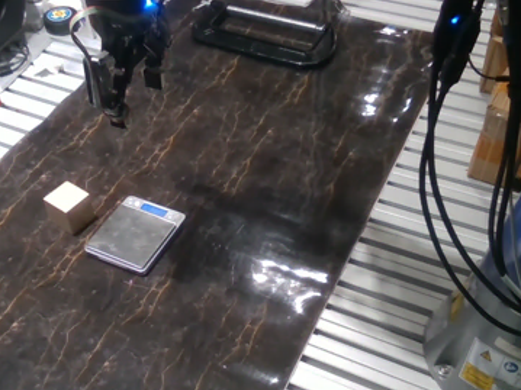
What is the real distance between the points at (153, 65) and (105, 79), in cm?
12.1
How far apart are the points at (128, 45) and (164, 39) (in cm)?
8.2
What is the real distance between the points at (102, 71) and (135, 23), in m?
0.063
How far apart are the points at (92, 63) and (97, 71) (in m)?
0.011
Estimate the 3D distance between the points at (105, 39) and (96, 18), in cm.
2.5
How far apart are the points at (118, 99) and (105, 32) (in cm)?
7.9
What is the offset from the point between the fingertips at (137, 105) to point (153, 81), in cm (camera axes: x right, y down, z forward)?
1.8, -3.4, 2.0
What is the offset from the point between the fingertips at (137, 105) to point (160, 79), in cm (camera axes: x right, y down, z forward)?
2.8, -3.6, 1.0
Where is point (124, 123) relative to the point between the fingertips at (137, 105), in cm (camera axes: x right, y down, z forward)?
-1.1, 3.0, -3.5
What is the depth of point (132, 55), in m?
0.764
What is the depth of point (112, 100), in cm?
77.8
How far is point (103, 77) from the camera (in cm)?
73.8
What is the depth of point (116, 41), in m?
0.743
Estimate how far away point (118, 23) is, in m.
0.721
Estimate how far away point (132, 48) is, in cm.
76.2
